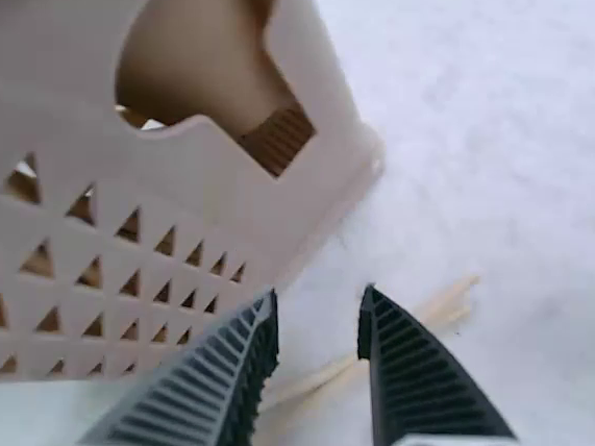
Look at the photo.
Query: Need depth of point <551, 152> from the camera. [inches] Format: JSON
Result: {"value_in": 7.6}
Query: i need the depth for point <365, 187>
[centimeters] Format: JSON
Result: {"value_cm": 21.5}
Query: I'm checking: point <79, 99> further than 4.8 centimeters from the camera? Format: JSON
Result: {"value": true}
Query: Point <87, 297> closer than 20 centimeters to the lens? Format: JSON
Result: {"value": true}
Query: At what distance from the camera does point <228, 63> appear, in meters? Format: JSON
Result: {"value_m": 0.126}
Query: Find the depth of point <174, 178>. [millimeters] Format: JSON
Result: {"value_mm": 130}
